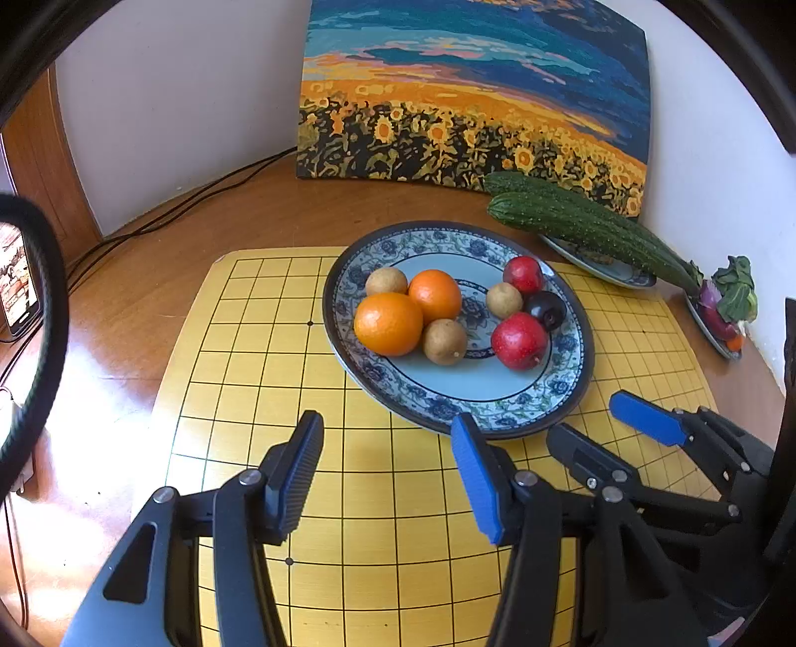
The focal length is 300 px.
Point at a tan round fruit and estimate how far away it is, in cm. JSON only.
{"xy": [446, 335], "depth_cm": 14.8}
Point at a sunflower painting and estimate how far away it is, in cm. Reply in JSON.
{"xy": [446, 93], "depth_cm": 26.0}
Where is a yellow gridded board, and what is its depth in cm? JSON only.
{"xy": [393, 562], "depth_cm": 10.5}
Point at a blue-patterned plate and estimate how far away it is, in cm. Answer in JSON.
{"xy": [510, 403], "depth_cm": 14.9}
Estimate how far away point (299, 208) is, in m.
0.280
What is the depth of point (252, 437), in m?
0.136
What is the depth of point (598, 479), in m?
0.090
